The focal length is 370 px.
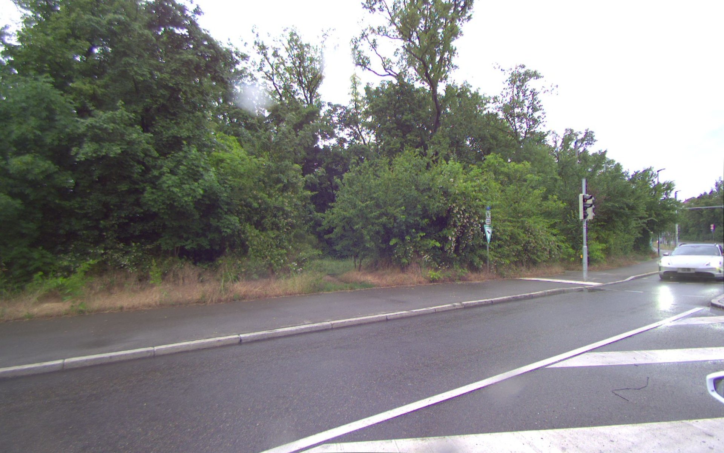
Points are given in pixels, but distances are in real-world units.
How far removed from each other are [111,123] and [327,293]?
271 inches

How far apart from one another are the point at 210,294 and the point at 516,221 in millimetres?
12937

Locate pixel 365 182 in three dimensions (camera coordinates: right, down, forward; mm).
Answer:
(23, -1548, 12952)

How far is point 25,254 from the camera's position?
927 centimetres

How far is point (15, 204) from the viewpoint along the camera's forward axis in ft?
28.1

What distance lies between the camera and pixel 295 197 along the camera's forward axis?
1292 centimetres

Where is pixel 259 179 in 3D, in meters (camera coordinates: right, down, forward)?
(-3.64, -1.63, 12.78)

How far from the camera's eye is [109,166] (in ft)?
30.3

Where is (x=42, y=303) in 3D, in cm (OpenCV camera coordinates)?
(-721, 159, 831)

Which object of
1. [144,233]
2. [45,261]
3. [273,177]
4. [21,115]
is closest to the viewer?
[21,115]

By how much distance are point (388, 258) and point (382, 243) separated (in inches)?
25.4

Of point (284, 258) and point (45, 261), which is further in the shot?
point (284, 258)

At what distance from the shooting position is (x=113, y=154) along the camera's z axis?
9251mm

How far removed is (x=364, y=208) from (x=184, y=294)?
6311 mm

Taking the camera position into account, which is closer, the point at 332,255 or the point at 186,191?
the point at 186,191

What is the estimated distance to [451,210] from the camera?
1341cm

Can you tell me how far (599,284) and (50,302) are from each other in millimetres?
15552

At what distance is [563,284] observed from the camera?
12.1 m

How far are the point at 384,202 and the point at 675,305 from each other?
8.54 m

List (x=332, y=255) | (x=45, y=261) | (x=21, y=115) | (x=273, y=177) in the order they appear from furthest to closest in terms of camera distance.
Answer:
(x=332, y=255), (x=273, y=177), (x=45, y=261), (x=21, y=115)

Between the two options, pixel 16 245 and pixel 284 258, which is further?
pixel 284 258

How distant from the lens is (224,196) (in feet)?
35.6

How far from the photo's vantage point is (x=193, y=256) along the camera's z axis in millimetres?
12926
